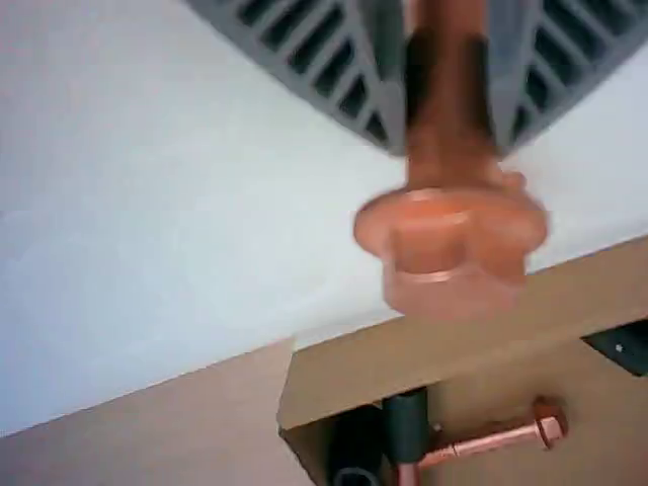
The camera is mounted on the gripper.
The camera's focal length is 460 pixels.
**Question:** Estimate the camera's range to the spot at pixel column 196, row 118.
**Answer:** 23.6 cm.

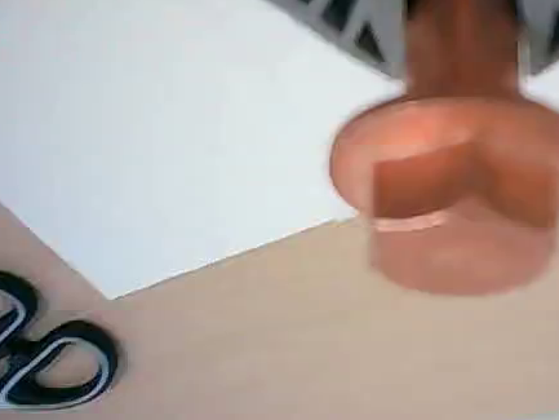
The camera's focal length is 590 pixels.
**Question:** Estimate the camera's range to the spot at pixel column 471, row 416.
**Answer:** 34.9 cm.

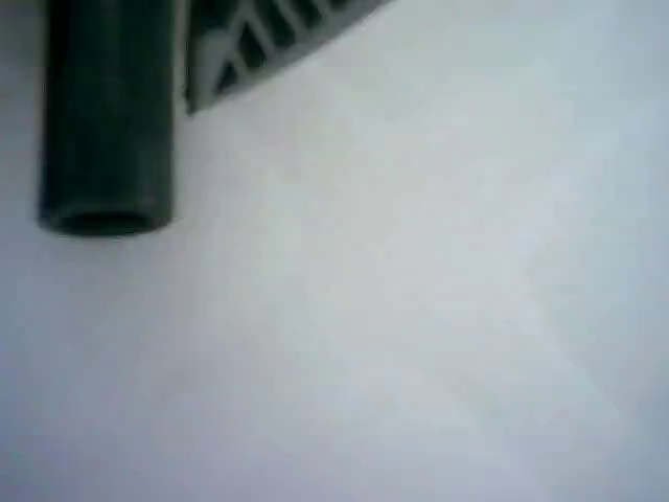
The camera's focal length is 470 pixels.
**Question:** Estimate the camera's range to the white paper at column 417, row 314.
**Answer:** 18.7 cm.

